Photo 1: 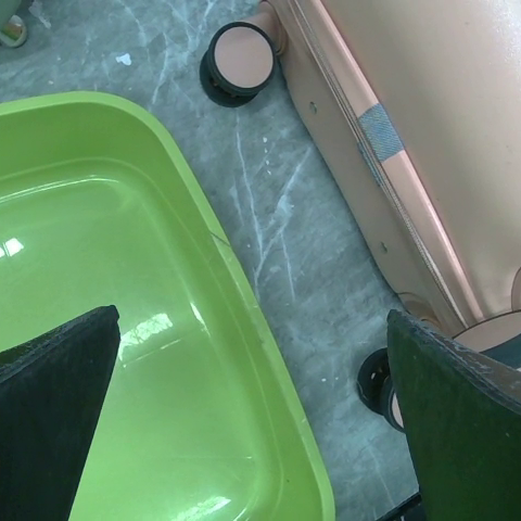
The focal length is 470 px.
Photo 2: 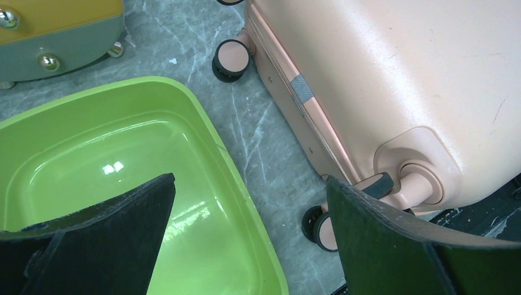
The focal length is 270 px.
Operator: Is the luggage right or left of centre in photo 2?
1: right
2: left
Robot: 2
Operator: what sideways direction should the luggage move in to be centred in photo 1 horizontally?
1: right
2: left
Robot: 2
